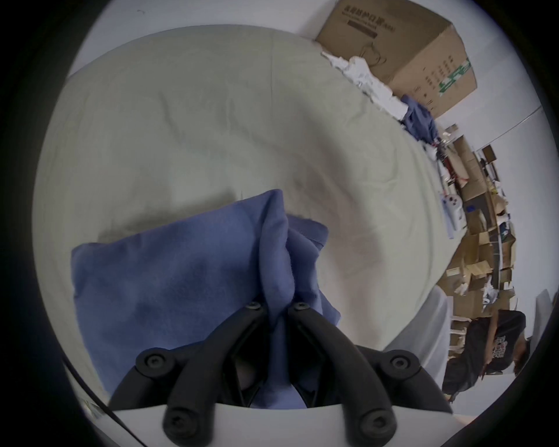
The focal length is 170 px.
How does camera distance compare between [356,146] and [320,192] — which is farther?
[356,146]

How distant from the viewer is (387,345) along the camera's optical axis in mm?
169

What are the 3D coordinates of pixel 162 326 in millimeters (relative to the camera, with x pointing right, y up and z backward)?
(-95, -84, -95)

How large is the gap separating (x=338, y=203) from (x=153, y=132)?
0.800ft

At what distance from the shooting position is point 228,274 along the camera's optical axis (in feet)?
0.40

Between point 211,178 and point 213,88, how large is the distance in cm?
16.9

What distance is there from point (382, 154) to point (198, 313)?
36.6cm

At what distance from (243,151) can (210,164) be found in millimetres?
39

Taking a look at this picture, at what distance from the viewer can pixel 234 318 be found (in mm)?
75

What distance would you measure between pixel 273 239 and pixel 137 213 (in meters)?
0.13

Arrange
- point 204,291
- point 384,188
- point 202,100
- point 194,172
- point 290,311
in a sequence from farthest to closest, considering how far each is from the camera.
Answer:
point 384,188
point 202,100
point 194,172
point 204,291
point 290,311

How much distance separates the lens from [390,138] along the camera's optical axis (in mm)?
304

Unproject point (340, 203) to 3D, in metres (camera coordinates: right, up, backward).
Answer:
(0.074, 0.024, -0.191)

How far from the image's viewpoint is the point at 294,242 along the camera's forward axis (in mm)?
131

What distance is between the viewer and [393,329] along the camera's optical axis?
17.8 cm

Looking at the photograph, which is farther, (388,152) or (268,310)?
(388,152)

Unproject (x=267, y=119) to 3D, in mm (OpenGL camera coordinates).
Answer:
(-17, 140, -194)

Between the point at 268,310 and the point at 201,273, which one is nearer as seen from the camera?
the point at 268,310

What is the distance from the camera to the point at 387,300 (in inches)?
7.17

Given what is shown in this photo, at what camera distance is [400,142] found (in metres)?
0.32

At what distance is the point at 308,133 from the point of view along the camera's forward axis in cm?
20.9

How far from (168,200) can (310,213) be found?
0.14m

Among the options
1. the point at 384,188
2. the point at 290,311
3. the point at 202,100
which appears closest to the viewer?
the point at 290,311
